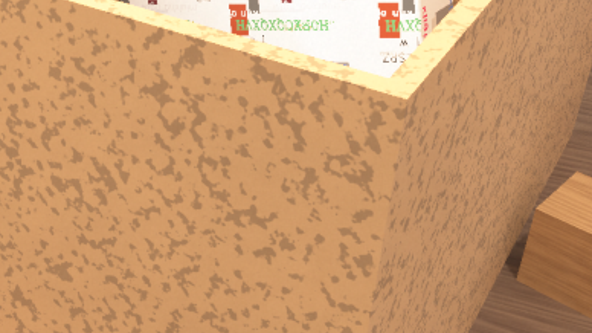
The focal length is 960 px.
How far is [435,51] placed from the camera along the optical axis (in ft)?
0.86

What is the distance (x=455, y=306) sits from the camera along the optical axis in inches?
16.83

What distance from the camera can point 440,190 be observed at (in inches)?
12.36

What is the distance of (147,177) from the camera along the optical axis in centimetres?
29.2

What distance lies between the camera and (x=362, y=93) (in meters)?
0.24

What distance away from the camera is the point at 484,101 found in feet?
1.10

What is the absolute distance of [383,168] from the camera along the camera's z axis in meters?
0.25
